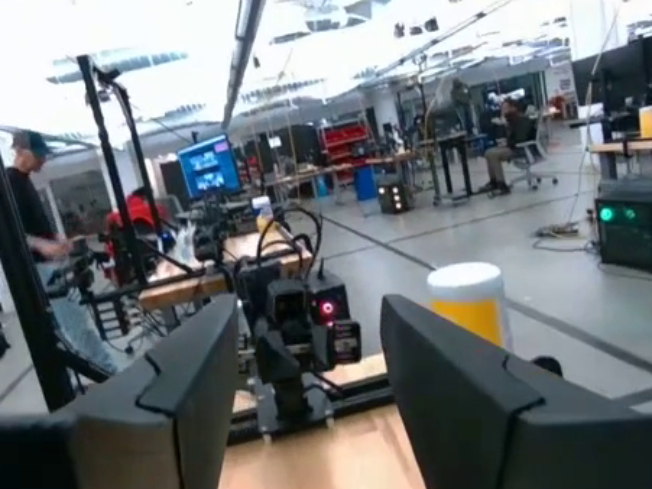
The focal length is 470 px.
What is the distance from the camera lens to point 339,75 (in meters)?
5.483

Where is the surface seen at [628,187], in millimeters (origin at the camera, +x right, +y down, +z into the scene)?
(2045, -392, 3432)

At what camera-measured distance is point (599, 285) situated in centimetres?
322.8

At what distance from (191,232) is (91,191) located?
273.2cm

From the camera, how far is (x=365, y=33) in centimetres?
541.9

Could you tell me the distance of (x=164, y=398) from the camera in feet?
0.192

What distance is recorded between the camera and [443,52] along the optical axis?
18.541 feet

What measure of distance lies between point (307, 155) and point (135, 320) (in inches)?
159.65

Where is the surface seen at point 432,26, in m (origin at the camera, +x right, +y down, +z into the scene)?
(1.221, -2.517, 5.526)

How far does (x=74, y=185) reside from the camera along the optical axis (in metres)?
4.496

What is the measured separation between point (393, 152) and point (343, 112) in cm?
82.1

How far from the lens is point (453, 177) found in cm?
633.9

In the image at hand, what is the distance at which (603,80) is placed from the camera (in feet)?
12.897

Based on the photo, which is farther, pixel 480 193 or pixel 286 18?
pixel 480 193

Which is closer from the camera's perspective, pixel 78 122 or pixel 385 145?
pixel 78 122

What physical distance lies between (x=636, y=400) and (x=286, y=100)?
4.425 meters

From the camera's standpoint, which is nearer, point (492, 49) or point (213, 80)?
point (213, 80)

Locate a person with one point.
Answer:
(35, 196)
